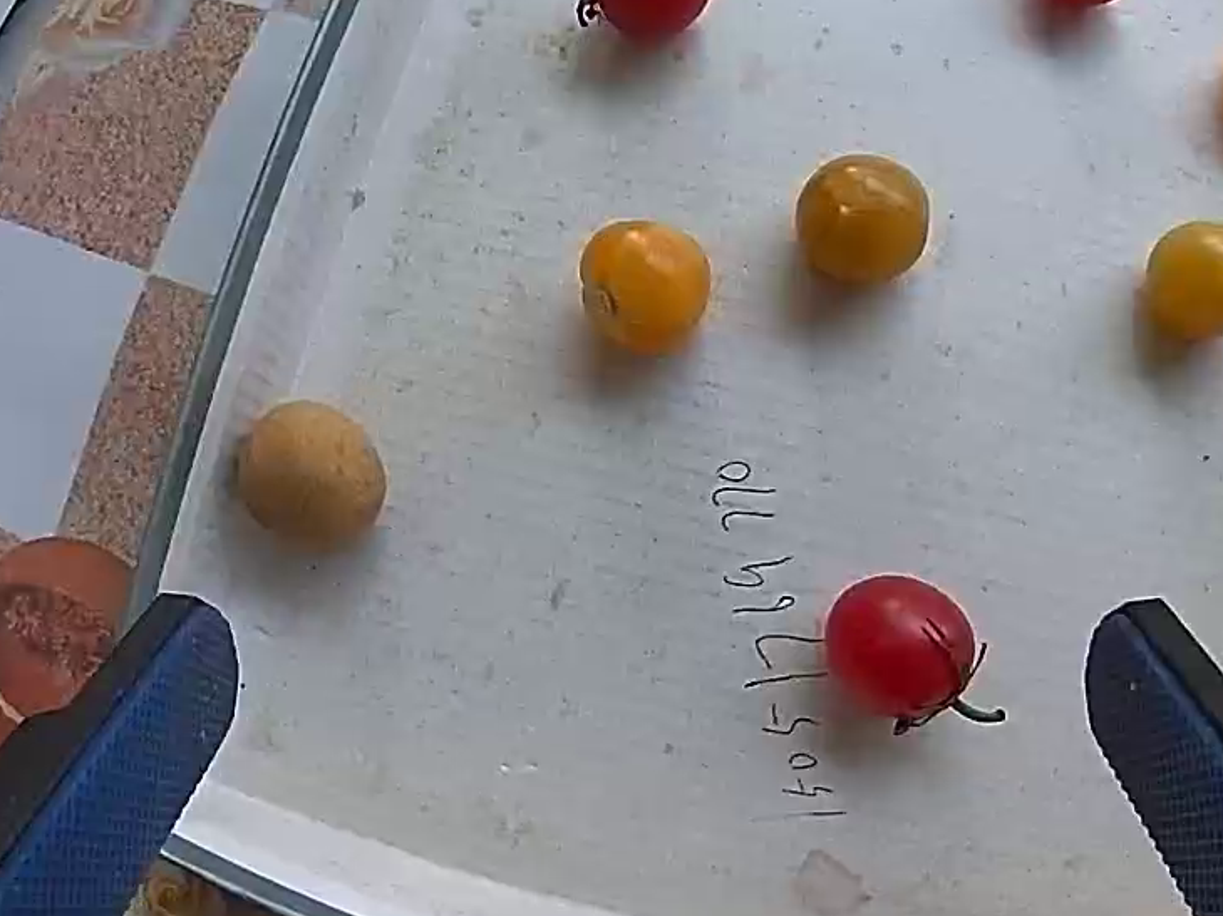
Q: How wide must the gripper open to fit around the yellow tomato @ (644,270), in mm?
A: 21
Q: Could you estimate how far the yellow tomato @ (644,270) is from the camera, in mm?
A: 167
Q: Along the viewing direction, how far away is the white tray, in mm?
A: 163
